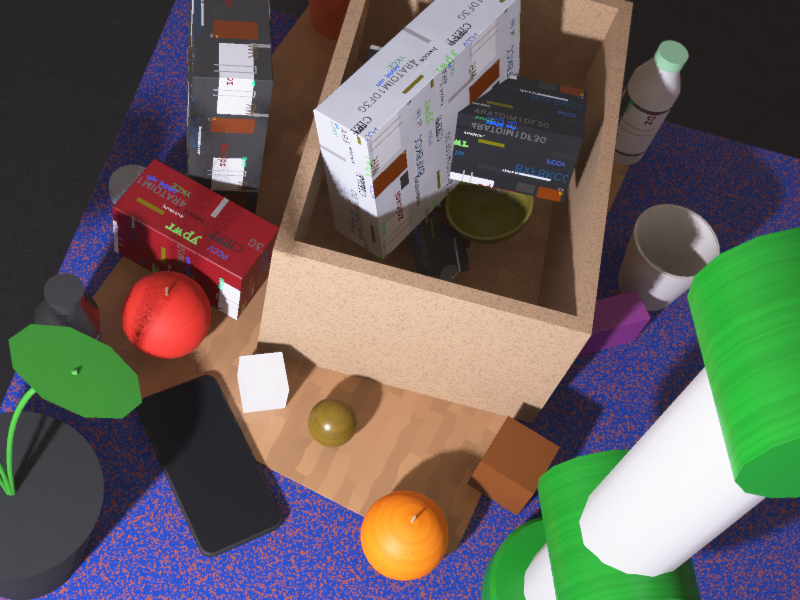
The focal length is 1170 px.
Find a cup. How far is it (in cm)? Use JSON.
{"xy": [669, 250], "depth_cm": 116.9}
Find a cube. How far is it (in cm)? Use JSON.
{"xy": [262, 382], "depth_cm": 100.2}
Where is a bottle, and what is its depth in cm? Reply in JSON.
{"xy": [648, 101], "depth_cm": 116.3}
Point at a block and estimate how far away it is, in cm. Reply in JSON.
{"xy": [616, 321], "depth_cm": 109.2}
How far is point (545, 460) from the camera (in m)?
1.00
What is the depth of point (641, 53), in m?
2.23
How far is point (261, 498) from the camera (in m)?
0.98
